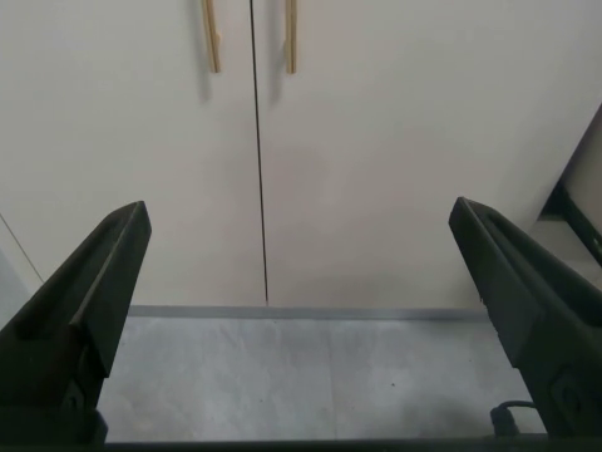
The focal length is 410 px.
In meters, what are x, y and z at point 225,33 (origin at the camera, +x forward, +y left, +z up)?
(0.420, 0.079, 0.200)

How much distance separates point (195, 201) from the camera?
56.9 cm

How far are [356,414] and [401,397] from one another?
93 millimetres

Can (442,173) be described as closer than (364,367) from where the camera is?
Yes

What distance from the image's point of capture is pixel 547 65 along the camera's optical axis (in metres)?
0.468

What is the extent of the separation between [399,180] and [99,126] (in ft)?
1.282

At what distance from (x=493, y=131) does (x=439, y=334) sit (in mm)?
474

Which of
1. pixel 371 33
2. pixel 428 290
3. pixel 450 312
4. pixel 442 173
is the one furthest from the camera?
pixel 450 312

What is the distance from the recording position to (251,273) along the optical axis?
683mm

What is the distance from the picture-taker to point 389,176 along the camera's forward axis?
56.1cm

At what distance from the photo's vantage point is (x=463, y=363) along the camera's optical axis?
812mm

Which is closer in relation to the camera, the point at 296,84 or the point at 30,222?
the point at 296,84

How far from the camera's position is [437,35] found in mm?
438

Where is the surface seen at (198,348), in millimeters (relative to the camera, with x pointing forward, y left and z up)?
(805, 206, -246)

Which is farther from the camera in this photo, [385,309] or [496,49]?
[385,309]

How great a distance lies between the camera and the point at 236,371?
2.550 feet

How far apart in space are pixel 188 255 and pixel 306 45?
367 mm

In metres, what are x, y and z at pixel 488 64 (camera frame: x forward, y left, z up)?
(0.463, -0.205, 0.177)

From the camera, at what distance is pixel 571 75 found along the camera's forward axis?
0.478 m

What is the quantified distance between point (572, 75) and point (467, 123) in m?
0.117

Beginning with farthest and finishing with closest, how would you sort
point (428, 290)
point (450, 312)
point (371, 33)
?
point (450, 312)
point (428, 290)
point (371, 33)

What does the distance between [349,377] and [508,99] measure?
1.788 feet

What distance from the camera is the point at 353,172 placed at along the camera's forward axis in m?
0.554
